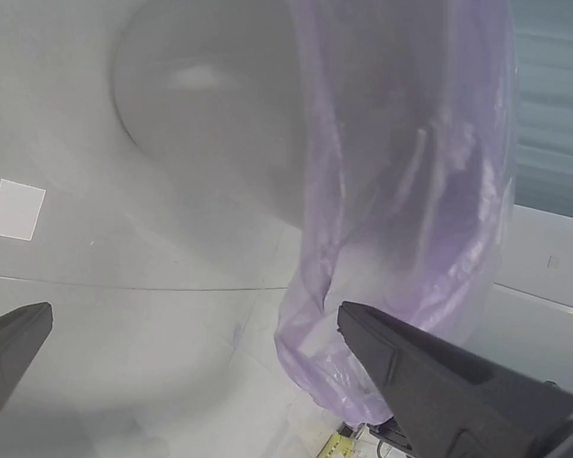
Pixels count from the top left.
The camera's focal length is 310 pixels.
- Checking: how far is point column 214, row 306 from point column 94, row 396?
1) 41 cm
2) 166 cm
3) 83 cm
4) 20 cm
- 4) 20 cm
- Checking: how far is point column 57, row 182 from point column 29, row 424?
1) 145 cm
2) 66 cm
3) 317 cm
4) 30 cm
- 4) 30 cm
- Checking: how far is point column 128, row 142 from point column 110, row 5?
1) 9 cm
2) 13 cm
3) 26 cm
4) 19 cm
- 2) 13 cm
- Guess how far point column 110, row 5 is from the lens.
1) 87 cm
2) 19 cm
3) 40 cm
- 2) 19 cm
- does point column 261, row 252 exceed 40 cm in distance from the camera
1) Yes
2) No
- 1) Yes
